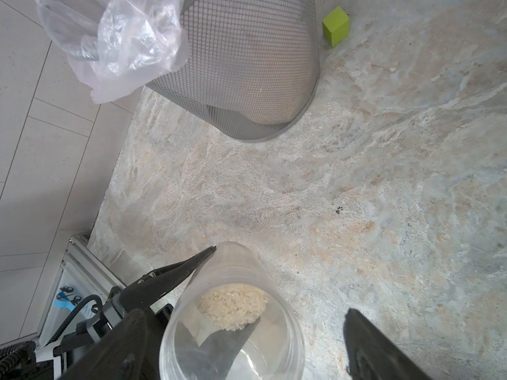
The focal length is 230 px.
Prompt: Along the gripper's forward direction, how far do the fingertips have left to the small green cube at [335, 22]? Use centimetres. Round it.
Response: Estimated 36 cm.

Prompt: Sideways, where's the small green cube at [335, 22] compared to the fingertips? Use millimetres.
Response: Roughly 143 mm to the right.

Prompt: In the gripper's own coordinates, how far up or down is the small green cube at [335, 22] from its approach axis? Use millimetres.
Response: You'd move 148 mm up.

